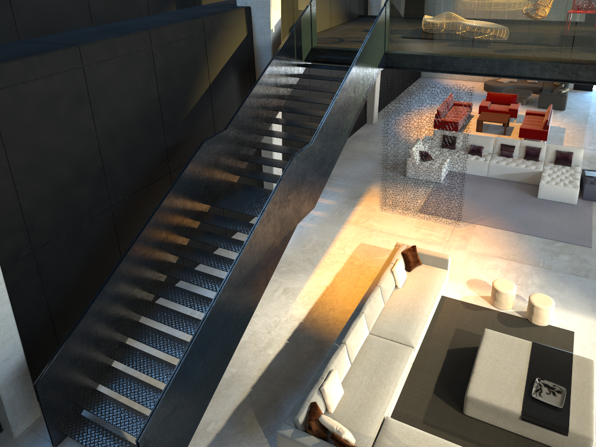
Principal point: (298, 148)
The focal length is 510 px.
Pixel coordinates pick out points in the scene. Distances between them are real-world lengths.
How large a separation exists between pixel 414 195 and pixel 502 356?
5.82 m

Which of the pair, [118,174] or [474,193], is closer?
[118,174]

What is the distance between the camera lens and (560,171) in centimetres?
1294

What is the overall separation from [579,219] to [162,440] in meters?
9.92

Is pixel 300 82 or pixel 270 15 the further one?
pixel 300 82

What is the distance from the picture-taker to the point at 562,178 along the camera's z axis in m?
12.6

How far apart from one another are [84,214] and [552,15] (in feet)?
74.7

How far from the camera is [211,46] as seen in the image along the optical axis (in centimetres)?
983

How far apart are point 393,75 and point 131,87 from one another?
1362 centimetres

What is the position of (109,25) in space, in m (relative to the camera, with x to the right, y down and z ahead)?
(-3.28, -2.15, 8.91)

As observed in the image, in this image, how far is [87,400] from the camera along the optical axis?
7086mm

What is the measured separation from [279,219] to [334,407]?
2.65 m

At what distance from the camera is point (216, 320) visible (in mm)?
6590

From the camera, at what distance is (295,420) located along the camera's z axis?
6211 mm

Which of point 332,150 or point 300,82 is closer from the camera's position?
point 332,150

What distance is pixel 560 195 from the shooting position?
12256 mm

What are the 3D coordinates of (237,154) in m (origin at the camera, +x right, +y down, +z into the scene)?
(-1.13, 0.11, 9.59)

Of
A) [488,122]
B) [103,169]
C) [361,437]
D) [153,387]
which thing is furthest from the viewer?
[488,122]

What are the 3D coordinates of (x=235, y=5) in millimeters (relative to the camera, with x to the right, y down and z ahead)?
(-1354, -3103, 11055)

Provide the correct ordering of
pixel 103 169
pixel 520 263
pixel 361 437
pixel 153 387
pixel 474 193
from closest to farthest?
1. pixel 361 437
2. pixel 153 387
3. pixel 103 169
4. pixel 520 263
5. pixel 474 193

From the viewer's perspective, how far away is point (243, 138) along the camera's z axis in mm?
9685

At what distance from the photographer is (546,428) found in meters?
6.39

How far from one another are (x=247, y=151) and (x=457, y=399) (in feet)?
17.9
